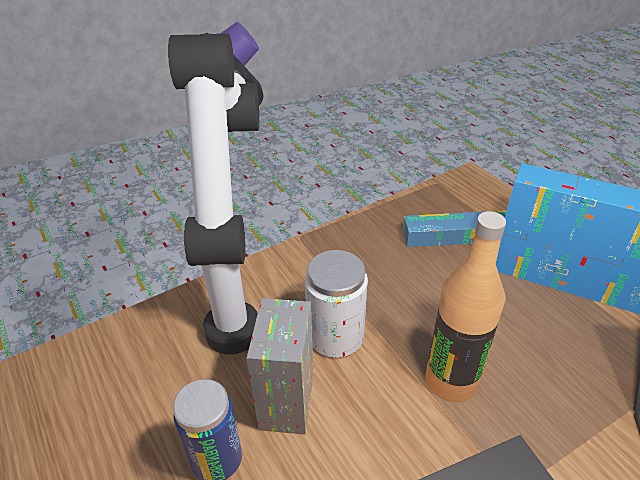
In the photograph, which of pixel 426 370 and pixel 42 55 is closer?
pixel 426 370

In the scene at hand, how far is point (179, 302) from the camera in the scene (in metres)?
0.91

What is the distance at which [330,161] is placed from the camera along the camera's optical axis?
284.3 cm

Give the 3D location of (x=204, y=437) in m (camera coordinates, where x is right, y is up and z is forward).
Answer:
(-0.129, -0.221, 0.604)

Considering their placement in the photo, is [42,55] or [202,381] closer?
[202,381]

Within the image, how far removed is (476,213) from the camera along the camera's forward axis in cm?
102.0

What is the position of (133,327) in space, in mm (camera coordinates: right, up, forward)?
(-301, -141, 873)

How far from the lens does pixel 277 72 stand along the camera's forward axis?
3195 millimetres

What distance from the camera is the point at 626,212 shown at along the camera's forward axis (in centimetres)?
78.4

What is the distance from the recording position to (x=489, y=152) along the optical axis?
288.8cm

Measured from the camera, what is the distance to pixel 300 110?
326.6cm

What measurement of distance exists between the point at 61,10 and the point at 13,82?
1.398 feet

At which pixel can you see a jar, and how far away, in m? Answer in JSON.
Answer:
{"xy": [336, 302], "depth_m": 0.735}

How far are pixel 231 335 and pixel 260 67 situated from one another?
8.498 ft

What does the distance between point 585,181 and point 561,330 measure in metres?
0.24

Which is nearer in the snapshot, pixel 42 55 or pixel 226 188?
pixel 226 188

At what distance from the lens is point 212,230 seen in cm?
70.0

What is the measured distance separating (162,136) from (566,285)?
102.42 inches
